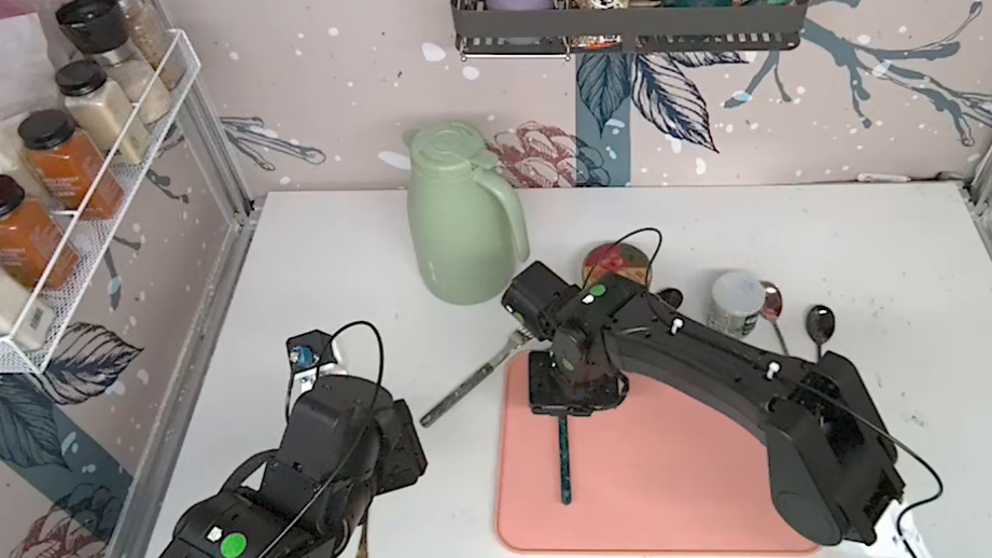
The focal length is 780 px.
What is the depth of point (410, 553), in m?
0.878
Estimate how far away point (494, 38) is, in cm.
91.2
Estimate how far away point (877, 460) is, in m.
0.615
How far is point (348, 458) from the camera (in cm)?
54.0
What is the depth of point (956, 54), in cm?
112.1
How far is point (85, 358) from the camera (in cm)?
90.3
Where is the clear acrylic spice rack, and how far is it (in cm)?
(13, 330), 63.2 cm
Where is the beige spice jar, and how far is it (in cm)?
(98, 106), 77.1 cm
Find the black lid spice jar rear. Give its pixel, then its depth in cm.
(95, 23), 79.8 cm
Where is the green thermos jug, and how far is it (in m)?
(465, 213), 0.967 m
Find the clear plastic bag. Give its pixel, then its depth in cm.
(5, 45), 71.5 cm
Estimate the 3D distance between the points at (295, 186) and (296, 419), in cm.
81.1
